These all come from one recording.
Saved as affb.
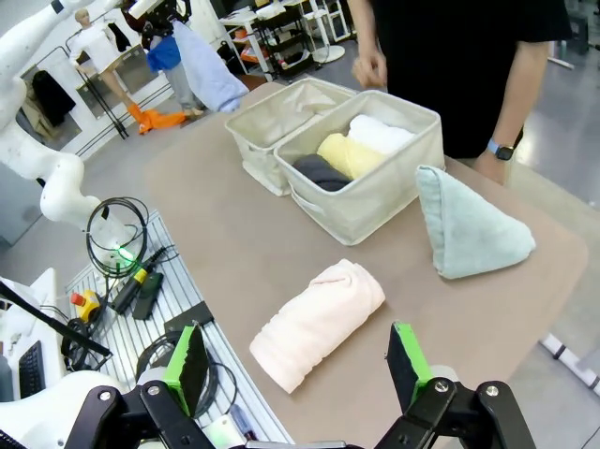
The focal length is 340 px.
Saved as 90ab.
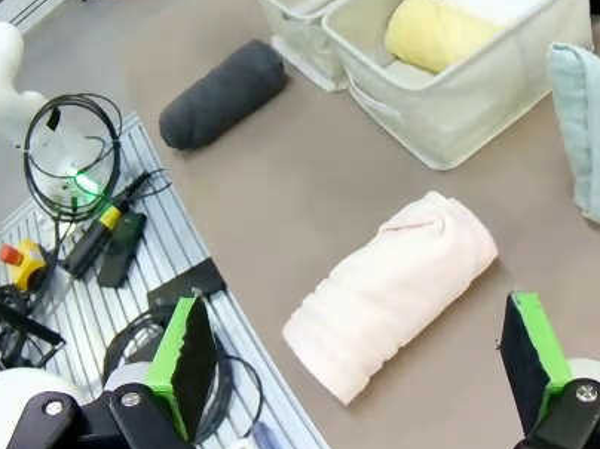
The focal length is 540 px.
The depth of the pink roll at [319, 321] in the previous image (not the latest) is 472 millimeters.
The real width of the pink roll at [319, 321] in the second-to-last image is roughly 98 millimeters.
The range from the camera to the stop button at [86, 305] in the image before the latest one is 887 millimeters.
